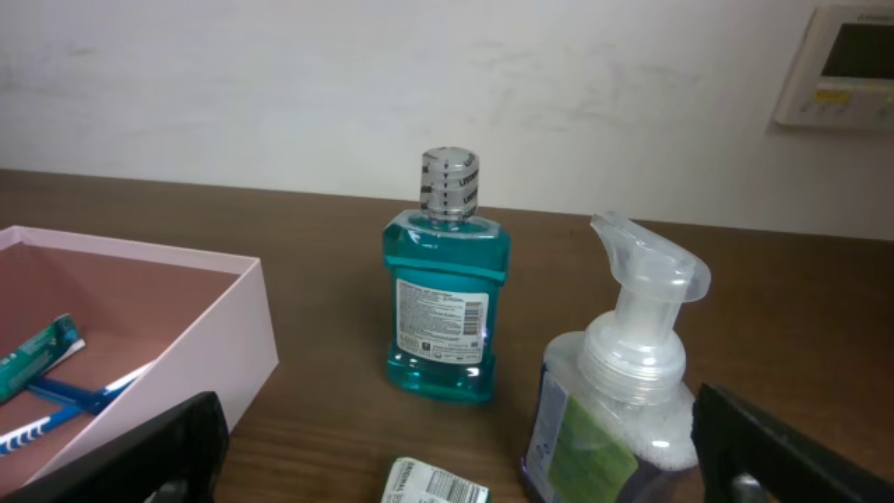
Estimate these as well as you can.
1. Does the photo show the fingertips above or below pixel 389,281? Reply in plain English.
The fingertips appear below pixel 389,281 in the photo.
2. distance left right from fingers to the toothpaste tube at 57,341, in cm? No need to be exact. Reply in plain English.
Laterally, the toothpaste tube at 57,341 lies away from the gripper tips by 28cm to the left.
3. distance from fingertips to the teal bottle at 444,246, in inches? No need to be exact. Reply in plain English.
The gap from the gripper tips to the teal bottle at 444,246 is around 7in.
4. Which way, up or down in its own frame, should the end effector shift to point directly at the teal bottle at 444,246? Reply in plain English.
For pointing at the teal bottle at 444,246, the required vertical shift in the gripper's own frame is down.
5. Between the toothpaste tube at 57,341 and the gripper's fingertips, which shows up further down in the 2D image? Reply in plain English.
In the 2D image, the gripper's fingertips appear further down.
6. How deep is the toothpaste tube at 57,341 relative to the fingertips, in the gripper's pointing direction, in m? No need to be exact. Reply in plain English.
The fingertips would draw level with the toothpaste tube at 57,341 after a forward move of 0.20m.
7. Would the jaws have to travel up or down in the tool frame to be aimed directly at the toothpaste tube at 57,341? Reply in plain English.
For pointing at the toothpaste tube at 57,341, the required vertical shift in gripper coordinates is down.
